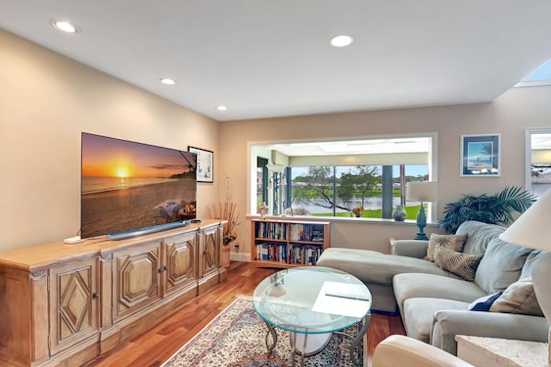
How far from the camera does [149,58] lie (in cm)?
234

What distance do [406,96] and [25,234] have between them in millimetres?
4007

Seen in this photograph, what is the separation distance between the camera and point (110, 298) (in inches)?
81.6

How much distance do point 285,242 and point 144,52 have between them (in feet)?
10.0

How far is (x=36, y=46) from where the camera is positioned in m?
2.12

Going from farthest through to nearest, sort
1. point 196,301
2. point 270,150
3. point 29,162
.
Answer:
point 270,150 → point 196,301 → point 29,162

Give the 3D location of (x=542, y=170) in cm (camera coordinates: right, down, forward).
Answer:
(349, -16, 340)

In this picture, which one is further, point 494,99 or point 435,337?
point 494,99

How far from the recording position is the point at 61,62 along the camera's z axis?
7.47 feet

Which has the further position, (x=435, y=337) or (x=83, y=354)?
(x=83, y=354)

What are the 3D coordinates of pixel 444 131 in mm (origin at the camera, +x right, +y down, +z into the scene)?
(2320, -706, 3600)

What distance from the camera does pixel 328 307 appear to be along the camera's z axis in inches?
72.7

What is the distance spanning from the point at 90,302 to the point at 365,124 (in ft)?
12.4

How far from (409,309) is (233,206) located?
126 inches

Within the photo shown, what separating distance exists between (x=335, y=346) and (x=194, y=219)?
2266 millimetres

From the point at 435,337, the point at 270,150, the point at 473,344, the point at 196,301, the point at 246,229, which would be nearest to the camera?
the point at 473,344

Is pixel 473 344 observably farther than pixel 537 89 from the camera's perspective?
No

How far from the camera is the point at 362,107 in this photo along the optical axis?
147 inches

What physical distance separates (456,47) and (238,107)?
2560mm

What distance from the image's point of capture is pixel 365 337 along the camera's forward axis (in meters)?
2.22

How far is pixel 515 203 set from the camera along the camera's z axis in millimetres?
3143

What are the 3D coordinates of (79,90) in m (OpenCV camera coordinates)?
(-1.76, -0.83, 2.41)

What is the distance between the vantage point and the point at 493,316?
134cm
